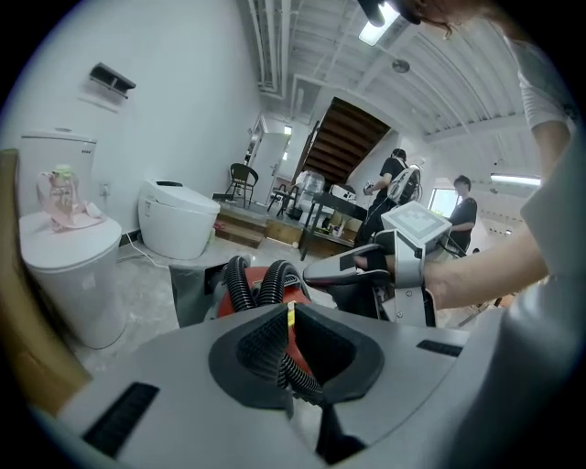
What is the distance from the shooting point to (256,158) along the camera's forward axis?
134.74 inches

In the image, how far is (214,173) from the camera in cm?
181.4

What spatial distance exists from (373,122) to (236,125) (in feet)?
8.212

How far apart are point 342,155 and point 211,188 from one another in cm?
293.3

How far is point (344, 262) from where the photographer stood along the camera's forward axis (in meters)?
0.147

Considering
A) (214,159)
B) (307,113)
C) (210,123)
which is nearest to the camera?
(210,123)

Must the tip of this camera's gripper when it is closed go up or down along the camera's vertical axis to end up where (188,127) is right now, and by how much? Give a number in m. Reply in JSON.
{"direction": "up", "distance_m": 1.094}

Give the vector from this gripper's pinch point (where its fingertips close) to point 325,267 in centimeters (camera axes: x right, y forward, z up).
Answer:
(3.1, 4.8, 1.7)

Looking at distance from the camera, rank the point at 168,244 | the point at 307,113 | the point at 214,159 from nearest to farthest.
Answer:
the point at 168,244 → the point at 214,159 → the point at 307,113

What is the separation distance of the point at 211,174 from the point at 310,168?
2625 mm

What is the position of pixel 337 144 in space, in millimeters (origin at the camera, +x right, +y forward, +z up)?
(1018, 2691, 2071)

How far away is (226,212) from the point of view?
181.3 cm

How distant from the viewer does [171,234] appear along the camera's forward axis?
0.769m

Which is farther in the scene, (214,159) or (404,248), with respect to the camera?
(214,159)

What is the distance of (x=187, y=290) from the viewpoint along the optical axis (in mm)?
321

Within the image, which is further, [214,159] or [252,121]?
[252,121]

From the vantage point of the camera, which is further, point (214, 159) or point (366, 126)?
point (366, 126)

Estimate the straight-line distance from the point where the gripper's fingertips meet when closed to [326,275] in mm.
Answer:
55

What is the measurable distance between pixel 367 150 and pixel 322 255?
104.39 inches

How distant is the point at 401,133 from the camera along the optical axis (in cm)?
181.8

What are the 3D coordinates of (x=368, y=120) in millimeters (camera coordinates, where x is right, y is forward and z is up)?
(1471, 1995, 2234)

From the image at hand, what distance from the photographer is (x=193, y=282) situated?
12.56 inches

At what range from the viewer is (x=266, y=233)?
205.6 cm

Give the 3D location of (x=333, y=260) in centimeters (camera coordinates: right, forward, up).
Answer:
(4.8, 15.6, -2.8)

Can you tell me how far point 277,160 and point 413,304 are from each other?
3.790m

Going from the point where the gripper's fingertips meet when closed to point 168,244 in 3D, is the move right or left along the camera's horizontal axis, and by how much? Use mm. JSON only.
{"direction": "left", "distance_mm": 877}
